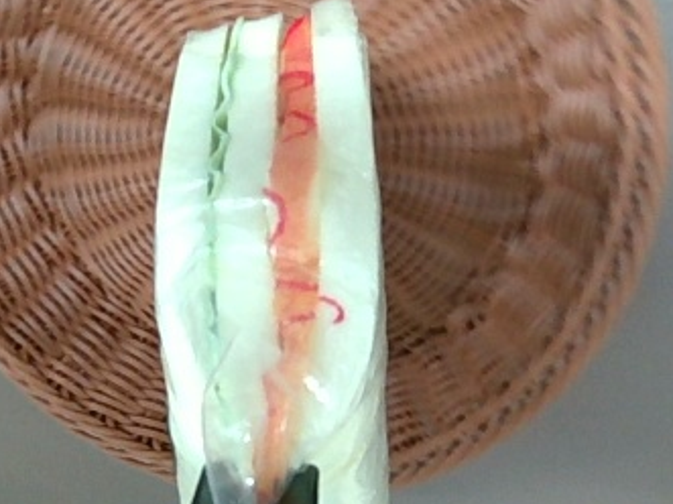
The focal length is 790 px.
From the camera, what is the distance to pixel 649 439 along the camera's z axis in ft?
1.174

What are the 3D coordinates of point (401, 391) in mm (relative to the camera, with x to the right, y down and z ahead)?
(28, 59, 337)

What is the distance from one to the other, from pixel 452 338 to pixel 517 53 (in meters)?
0.119

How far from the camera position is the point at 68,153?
1.135 feet

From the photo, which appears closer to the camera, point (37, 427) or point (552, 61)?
point (552, 61)

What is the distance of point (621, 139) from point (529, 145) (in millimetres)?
50

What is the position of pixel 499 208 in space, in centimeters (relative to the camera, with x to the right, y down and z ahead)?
(6.6, -1.8, 32.1)

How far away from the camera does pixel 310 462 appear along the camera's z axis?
0.489 feet

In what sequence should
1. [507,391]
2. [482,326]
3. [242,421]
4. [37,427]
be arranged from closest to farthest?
1. [242,421]
2. [507,391]
3. [482,326]
4. [37,427]

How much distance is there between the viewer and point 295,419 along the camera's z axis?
150 millimetres

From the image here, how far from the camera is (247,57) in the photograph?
196mm

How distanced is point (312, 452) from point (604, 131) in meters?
0.176

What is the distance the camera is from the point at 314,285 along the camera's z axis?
0.161m

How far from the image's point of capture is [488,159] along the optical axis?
0.317 m

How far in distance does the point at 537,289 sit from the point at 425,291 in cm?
5.0

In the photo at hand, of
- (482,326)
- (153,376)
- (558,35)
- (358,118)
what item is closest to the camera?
(358,118)

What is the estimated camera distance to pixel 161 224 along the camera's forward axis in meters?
0.173

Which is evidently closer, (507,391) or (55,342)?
(507,391)

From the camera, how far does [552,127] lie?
30.0 centimetres

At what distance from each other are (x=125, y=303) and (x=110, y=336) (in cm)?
1.7

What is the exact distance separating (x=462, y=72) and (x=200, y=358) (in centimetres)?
19.3

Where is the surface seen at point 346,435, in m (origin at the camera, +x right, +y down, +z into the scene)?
(0.002, 0.035, 0.151)

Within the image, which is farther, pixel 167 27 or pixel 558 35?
pixel 167 27
